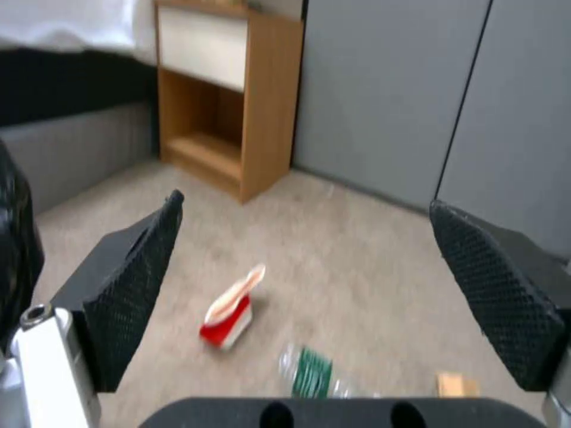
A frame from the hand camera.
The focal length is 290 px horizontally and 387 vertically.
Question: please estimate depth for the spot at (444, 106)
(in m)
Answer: 0.914m

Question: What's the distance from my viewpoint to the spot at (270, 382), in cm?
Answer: 47.1cm

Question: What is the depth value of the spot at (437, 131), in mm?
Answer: 944mm

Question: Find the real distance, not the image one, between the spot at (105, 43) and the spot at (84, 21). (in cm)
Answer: 5.7cm

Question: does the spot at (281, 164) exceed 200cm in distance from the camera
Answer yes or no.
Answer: no

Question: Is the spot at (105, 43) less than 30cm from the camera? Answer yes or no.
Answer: no

